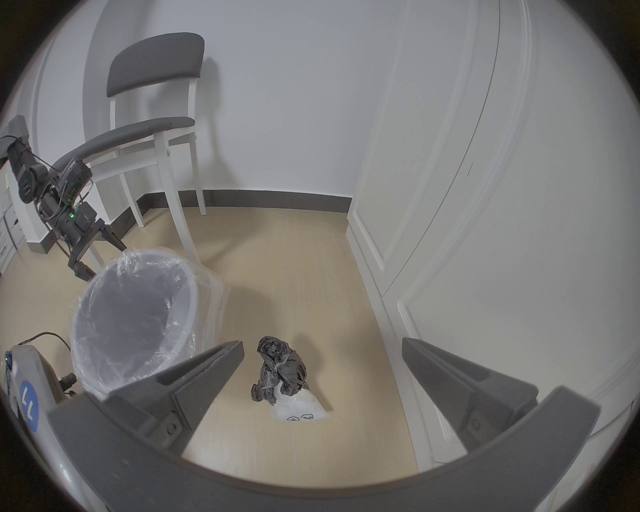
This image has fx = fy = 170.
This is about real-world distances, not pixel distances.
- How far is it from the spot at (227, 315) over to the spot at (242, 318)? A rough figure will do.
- Approximately 4 cm.
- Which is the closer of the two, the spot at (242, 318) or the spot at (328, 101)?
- It's the spot at (242, 318).
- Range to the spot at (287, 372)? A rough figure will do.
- Somewhere near 21 cm.
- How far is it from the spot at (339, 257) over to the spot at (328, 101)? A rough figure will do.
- Close to 65 cm.
